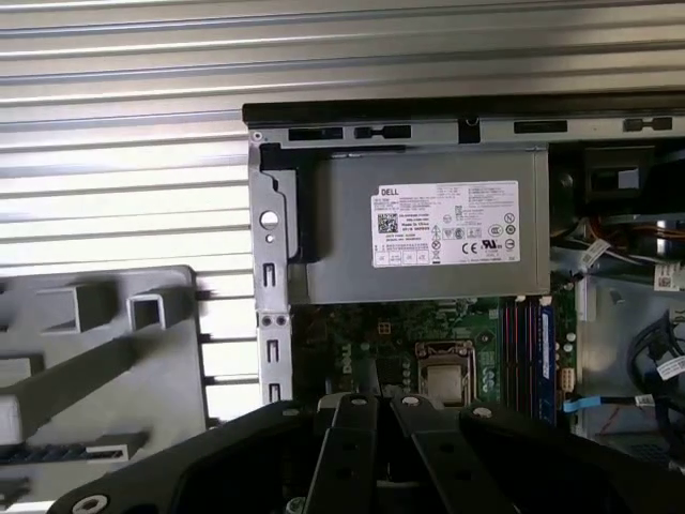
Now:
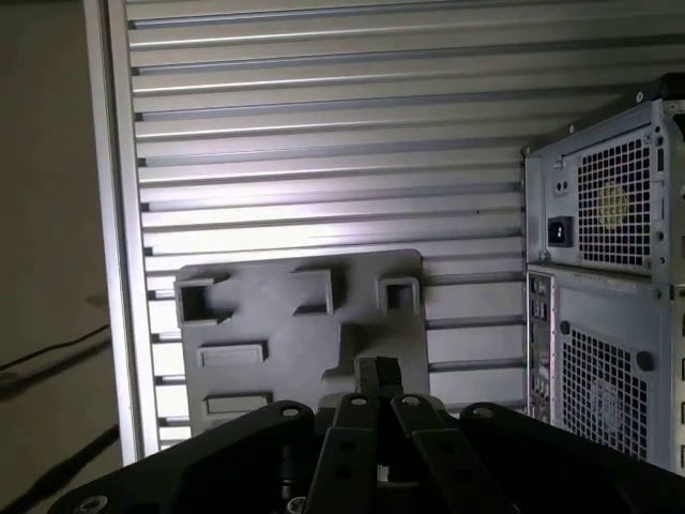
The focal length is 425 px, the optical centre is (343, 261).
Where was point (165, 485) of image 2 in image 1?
on the gripper
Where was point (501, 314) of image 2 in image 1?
hidden
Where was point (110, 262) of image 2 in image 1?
out of view
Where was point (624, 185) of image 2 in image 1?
hidden
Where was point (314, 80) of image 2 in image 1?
[82, 97]
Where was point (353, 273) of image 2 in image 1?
[123, 288]
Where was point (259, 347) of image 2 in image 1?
[27, 361]
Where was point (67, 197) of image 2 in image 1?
out of view
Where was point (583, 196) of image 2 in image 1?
hidden
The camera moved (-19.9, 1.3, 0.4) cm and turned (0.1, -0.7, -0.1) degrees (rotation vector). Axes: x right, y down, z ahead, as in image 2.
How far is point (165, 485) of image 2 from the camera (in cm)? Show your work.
In image 1: it moves with the camera, so can't triangulate
Depth ≈ 8.2 cm
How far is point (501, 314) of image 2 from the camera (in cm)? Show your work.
In image 1: hidden, so can't triangulate
Depth ≈ 37.8 cm
